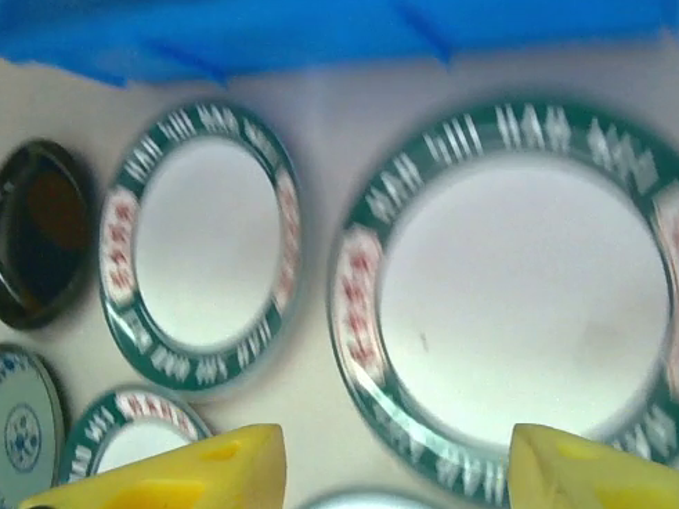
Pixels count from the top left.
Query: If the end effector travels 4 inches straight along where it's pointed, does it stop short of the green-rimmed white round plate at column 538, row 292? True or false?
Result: true
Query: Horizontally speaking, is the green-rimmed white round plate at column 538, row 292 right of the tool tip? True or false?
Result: true
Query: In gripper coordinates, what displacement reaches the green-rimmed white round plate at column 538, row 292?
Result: 2.5 inches to the right, 2.0 inches down, 5.5 inches forward
